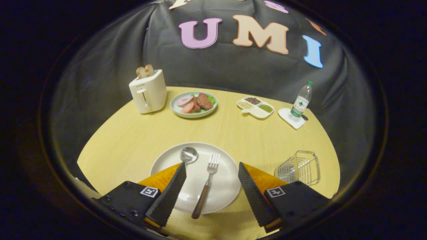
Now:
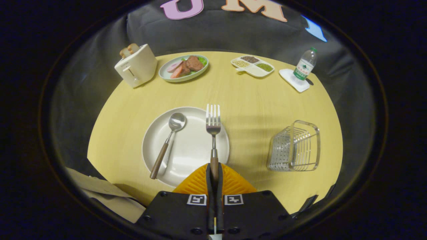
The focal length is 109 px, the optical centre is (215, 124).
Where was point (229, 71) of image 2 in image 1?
[235, 113]
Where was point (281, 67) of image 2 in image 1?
[279, 107]
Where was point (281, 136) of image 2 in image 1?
[284, 166]
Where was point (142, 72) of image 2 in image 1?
[154, 99]
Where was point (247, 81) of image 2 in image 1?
[250, 122]
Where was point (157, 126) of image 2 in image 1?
[166, 157]
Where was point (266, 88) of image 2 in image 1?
[267, 128]
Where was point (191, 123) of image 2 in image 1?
[202, 158]
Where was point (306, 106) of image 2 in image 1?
[303, 140]
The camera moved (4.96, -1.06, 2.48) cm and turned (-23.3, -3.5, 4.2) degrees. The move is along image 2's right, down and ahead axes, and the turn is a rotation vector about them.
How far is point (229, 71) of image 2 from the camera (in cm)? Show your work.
In image 1: (235, 113)
Lens distortion: too large to triangulate
Depth ~ 38.4 cm
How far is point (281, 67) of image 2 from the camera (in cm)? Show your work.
In image 1: (279, 107)
Lens distortion: too large to triangulate
Depth ~ 39.6 cm
